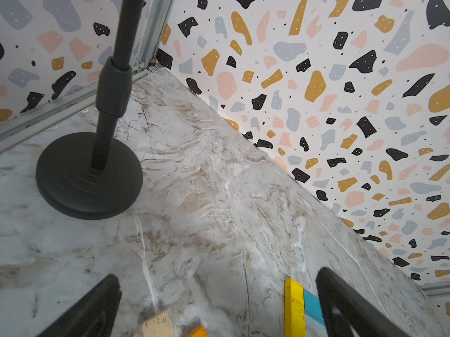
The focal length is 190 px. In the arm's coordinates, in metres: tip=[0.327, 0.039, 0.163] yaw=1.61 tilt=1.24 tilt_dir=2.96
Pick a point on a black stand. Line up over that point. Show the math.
Black stand: pixel (89, 174)
Going straight down, the gripper lands at: (130, 316)
Error right in the image ~ -0.086 m
Error up in the image ~ 0.122 m
Image right, in the arm's axes = (cos(yaw), sin(yaw)) = (cos(1.61), sin(1.61)) = (-0.039, 0.999)
Image up, in the arm's axes = (-sin(yaw), cos(yaw)) = (-0.999, -0.039)
Move = error right * image right + error up * image up = -0.086 * (-0.039, 0.999) + 0.122 * (-0.999, -0.039) = (-0.119, -0.091) m
Target = tip + move = (0.327, 0.039) + (-0.119, -0.091) = (0.208, -0.052) m
Distance to move = sqrt((-0.119)**2 + (-0.091)**2) = 0.150 m
Already lined up (within 0.02 m)? 0.150 >= 0.02, so no
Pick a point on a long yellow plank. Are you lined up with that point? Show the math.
Long yellow plank: pixel (294, 308)
Going straight down, the gripper lands at: (130, 316)
Error right in the image ~ 0.242 m
Error up in the image ~ 0.021 m
Image right, in the arm's axes = (cos(yaw), sin(yaw)) = (cos(1.61), sin(1.61)) = (-0.039, 0.999)
Image up, in the arm's axes = (-sin(yaw), cos(yaw)) = (-0.999, -0.039)
Move = error right * image right + error up * image up = 0.242 * (-0.039, 0.999) + 0.021 * (-0.999, -0.039) = (-0.030, 0.241) m
Target = tip + move = (0.327, 0.039) + (-0.030, 0.241) = (0.297, 0.280) m
Distance to move = sqrt((-0.030)**2 + 0.241**2) = 0.243 m
Lined up (within 0.02 m)? 0.243 >= 0.02, so no
